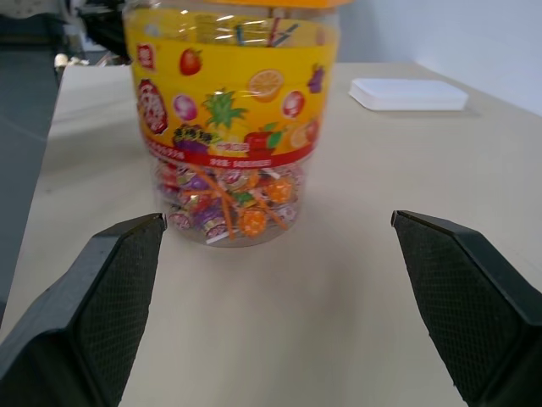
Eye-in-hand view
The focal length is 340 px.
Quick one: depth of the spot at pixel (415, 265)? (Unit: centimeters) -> about 9.0 cm
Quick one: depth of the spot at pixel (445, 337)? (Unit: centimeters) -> about 7.4 cm
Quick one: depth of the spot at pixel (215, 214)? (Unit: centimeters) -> about 22.1 cm
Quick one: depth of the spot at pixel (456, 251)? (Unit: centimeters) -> about 7.2 cm
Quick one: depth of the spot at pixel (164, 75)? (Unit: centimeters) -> about 17.0 cm
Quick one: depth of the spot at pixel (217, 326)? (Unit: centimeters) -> about 17.8 cm
